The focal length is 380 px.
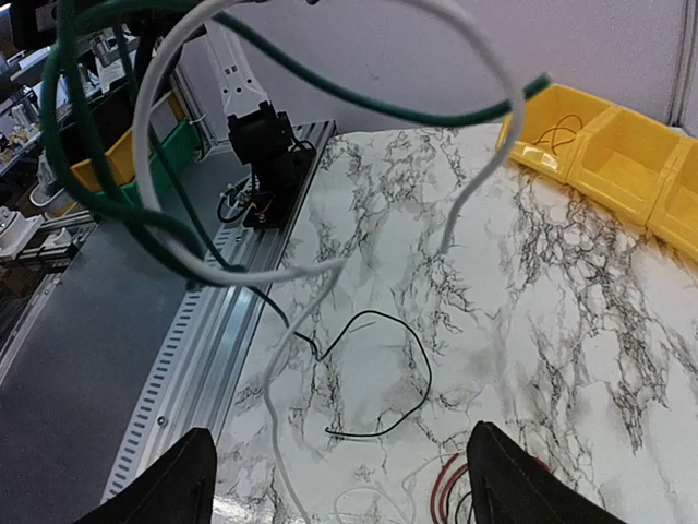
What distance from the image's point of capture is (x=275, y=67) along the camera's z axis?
2.214ft

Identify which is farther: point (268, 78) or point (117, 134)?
point (268, 78)

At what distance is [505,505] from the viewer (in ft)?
0.242

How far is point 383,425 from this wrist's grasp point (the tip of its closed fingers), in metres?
0.233

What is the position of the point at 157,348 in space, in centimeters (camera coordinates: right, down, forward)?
(-22.9, 11.2, 42.7)

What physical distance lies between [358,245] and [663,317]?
36.9cm

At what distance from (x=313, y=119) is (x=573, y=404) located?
69.0 cm

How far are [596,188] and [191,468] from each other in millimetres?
492

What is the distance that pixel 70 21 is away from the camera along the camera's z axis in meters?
0.072

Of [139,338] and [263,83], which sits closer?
[139,338]

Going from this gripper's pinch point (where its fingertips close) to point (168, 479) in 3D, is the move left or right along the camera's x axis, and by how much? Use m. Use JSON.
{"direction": "left", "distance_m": 0.038}

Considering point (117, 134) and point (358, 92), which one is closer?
point (117, 134)

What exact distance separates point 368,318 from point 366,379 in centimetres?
7.1

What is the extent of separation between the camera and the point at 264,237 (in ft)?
1.713

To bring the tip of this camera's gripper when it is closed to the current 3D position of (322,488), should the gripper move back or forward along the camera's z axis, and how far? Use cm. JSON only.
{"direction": "forward", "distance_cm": 18.2}

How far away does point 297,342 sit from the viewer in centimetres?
38.8

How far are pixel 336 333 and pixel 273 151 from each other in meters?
0.282

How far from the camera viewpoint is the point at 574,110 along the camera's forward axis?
0.496 meters

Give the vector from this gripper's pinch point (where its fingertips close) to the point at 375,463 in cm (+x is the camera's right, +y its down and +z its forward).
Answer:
(2.9, 11.8, 18.9)

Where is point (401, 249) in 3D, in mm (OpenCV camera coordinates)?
(74, -12, 444)

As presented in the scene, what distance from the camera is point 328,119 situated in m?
0.741

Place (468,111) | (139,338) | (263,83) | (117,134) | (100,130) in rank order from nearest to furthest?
(139,338)
(100,130)
(117,134)
(468,111)
(263,83)

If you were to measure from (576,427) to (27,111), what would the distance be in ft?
11.180

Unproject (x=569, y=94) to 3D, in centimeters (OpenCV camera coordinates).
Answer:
(36.8, -26.4, 48.5)

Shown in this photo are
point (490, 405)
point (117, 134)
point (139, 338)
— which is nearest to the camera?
point (490, 405)

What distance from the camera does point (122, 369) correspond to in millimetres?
415

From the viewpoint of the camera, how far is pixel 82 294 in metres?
0.553
